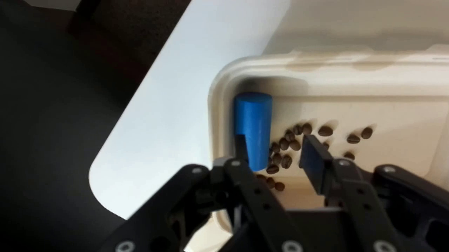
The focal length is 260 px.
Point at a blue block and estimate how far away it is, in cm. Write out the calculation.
Position in the image: (256, 123)
Endpoints: (234, 132), (270, 132)
Apparent size = 270 - 234 = 36 px
True size ~ 2.8 cm
Depth = focal length * true size / apparent size = 260 * 2.8 / 36 = 20.2 cm
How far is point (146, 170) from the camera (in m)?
0.251
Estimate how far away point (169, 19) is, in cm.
92.7
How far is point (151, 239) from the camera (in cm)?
8.0
